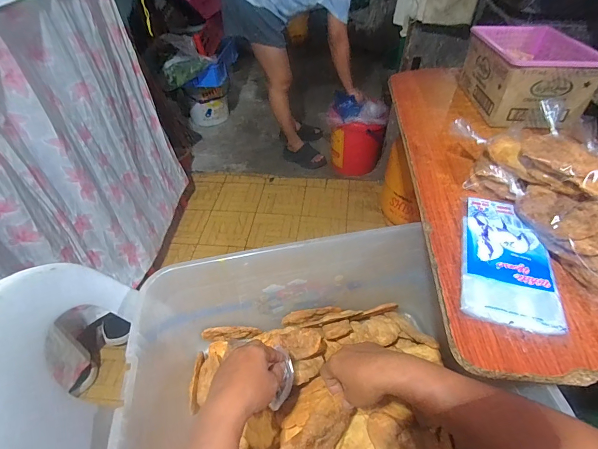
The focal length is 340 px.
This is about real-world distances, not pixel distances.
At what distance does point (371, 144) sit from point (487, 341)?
4.391 feet

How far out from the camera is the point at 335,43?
1.39m

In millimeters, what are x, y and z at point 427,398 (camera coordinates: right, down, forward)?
(128, 174, 336)

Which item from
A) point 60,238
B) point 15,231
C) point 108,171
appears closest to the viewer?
point 15,231

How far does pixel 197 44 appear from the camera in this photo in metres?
1.64

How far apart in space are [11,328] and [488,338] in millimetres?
501

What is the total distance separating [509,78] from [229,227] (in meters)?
1.12

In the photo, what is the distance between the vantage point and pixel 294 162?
185.2 centimetres

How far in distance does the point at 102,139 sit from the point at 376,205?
1087 millimetres

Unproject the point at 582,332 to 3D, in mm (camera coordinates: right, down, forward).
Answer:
(309, 117, 367)

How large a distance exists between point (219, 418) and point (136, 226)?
970 millimetres

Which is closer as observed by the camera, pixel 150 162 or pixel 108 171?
pixel 108 171

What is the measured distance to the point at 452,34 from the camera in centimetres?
120.6

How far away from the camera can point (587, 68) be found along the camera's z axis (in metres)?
0.57

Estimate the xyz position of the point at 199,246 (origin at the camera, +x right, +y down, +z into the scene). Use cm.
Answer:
(-40.6, 8.7, 137.3)

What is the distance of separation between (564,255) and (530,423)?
0.22 meters

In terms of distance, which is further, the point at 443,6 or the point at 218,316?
the point at 443,6

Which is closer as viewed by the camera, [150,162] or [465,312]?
[465,312]

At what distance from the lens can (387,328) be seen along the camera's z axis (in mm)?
591

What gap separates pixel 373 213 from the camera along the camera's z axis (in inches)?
58.46

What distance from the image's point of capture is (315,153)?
1.77m

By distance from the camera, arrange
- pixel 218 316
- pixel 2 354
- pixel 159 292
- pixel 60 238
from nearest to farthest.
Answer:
pixel 2 354 < pixel 159 292 < pixel 218 316 < pixel 60 238

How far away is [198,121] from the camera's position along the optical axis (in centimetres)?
203.7
